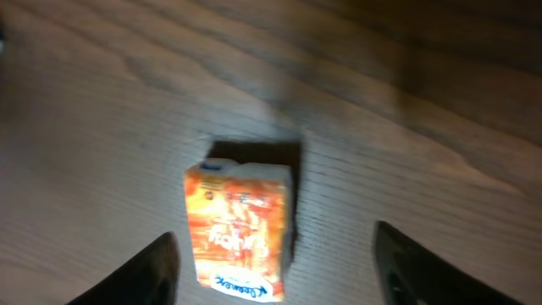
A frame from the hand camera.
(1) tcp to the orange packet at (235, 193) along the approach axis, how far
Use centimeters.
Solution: 4
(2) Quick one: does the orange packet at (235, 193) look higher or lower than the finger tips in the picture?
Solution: higher
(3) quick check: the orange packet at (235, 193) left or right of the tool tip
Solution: left
